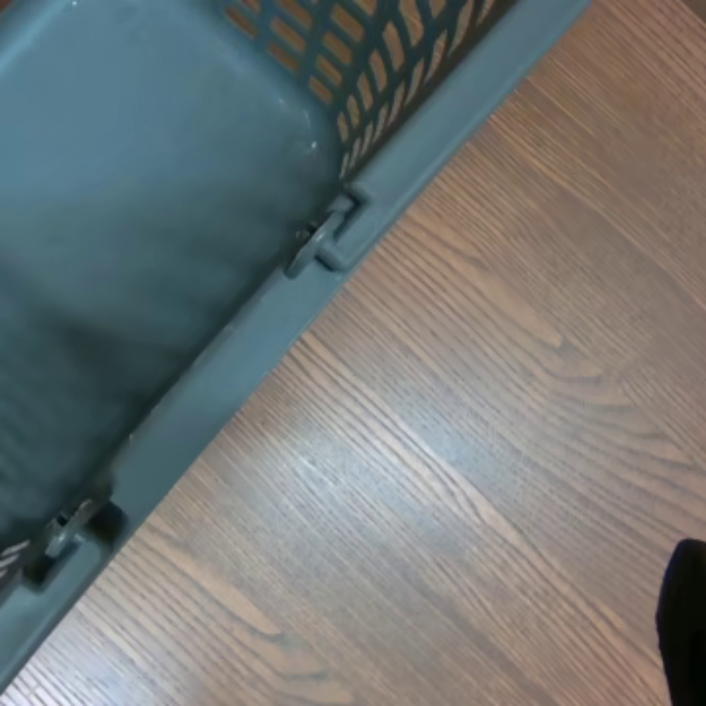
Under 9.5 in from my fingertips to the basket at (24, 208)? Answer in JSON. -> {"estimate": false}
